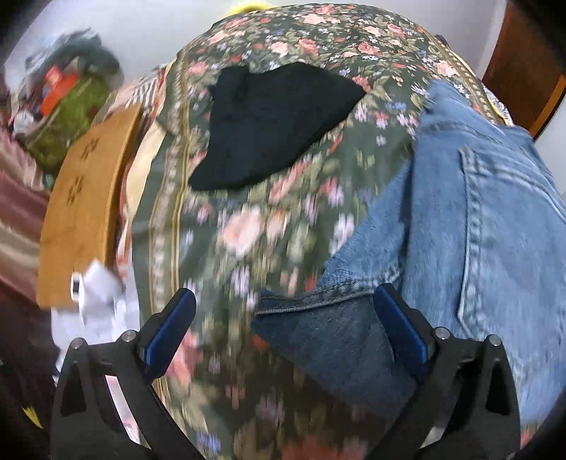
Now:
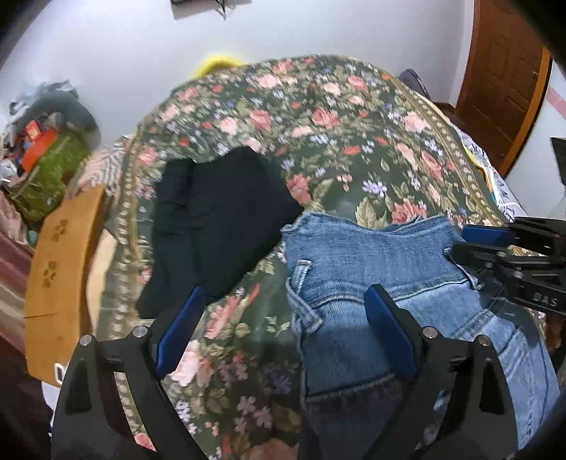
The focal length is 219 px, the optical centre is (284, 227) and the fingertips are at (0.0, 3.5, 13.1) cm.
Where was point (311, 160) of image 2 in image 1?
[367, 68]
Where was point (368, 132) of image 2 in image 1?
[409, 60]
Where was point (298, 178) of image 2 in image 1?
[357, 78]
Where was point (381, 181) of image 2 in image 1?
[424, 89]
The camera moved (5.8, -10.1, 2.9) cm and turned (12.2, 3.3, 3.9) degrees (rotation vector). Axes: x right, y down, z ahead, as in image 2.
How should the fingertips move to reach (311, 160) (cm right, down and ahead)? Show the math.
In image 1: (367, 68)
Lens distortion: too large to triangulate
Estimated depth ≈ 26.0 cm
Right of the camera ≈ 3.4 cm
Down from the camera ≈ -8.3 cm
From the fingertips = (right, down, depth) − fingertips = (3.4, -8.3, 26.0) − (0.0, 3.5, 13.1) = (3.4, -11.8, 12.9) cm
Between the fingers? no
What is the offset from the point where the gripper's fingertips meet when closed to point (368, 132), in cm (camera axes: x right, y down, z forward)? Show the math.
In image 1: (409, 60)
Lens distortion: too large to triangulate
Estimated depth ≈ 28.2 cm
Right of the camera ≈ 12.3 cm
Down from the camera ≈ -14.1 cm
From the fingertips = (right, down, depth) − fingertips = (12.3, -14.1, 28.2) − (0.0, 3.5, 13.1) = (12.3, -17.6, 15.1) cm
Between the fingers? no
